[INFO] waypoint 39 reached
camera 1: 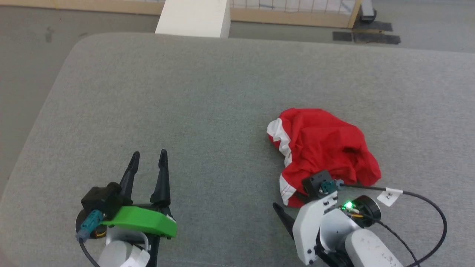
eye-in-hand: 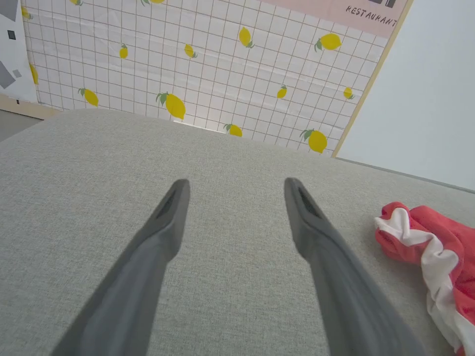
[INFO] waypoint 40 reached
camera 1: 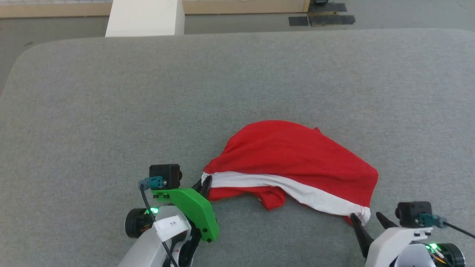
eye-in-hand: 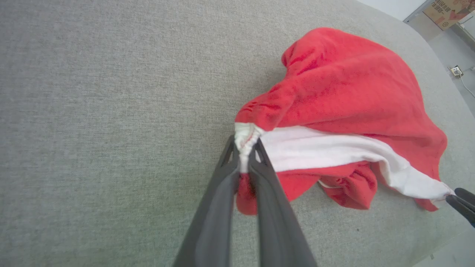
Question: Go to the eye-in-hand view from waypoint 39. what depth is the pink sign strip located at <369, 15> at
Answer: Maybe 74.1 cm.

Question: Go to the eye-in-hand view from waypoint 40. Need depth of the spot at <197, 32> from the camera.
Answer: Estimated at 16.8 cm.

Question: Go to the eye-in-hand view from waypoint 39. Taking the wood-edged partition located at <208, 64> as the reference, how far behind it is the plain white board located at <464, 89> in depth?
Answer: Around 15.4 cm, I think.

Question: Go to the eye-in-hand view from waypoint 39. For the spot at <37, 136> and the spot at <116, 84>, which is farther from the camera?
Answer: The farther one is the spot at <116, 84>.

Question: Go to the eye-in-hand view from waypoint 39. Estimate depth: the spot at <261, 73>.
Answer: It's roughly 84.4 cm from the lens.

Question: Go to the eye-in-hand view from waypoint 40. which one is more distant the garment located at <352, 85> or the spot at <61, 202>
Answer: The garment located at <352, 85> is farther.

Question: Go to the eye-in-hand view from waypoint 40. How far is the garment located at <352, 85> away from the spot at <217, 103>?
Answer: Roughly 10.1 cm.

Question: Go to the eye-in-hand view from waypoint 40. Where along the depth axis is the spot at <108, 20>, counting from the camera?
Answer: 14.3 cm from the camera.

